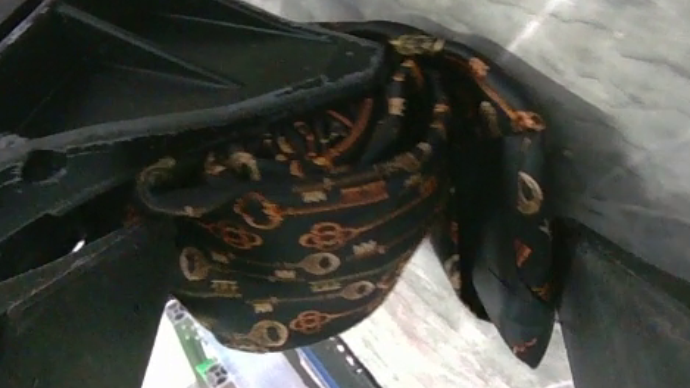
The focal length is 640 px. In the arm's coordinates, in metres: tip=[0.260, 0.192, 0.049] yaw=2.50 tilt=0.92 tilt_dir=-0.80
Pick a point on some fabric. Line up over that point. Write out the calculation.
Fabric: pixel (317, 203)
Spot straight below the gripper: (357, 229)
Error right in the image ≈ -0.002 m
Error up in the image ≈ 0.013 m
Image right, in the arm's axes = (cos(yaw), sin(yaw)) = (cos(2.50), sin(2.50)) = (-0.801, 0.598)
Image up, in the arm's axes = (-sin(yaw), cos(yaw)) = (-0.598, -0.801)
Move = error right × image right + error up × image up = -0.002 × (-0.801, 0.598) + 0.013 × (-0.598, -0.801) = (-0.006, -0.012) m
Target = tip + move = (0.260, 0.192) + (-0.006, -0.012) = (0.254, 0.180) m
Distance to move = √((-0.006)² + (-0.012)²) = 0.013 m
Already lined up (within 0.02 m)? 0.013 < 0.02, so yes
